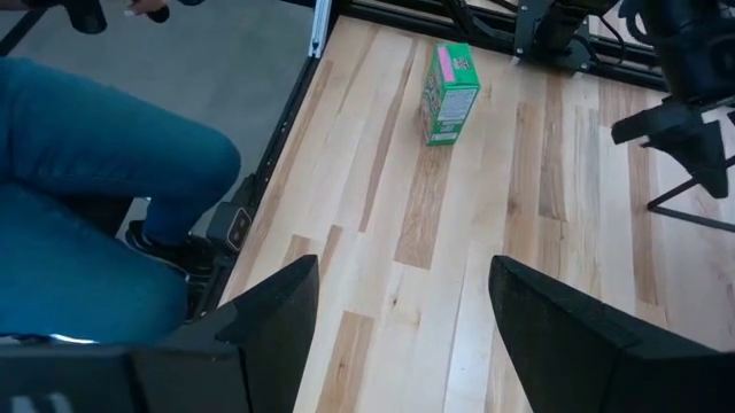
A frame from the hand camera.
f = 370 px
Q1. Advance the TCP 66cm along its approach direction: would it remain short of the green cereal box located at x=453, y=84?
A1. No.

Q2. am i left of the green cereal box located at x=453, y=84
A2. Yes.

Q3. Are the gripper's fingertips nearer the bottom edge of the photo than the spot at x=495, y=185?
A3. Yes.

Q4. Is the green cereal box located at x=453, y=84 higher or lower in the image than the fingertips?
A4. Higher.

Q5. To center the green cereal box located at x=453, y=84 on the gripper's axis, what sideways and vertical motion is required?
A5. Right by 8.4cm, up by 4.0cm.

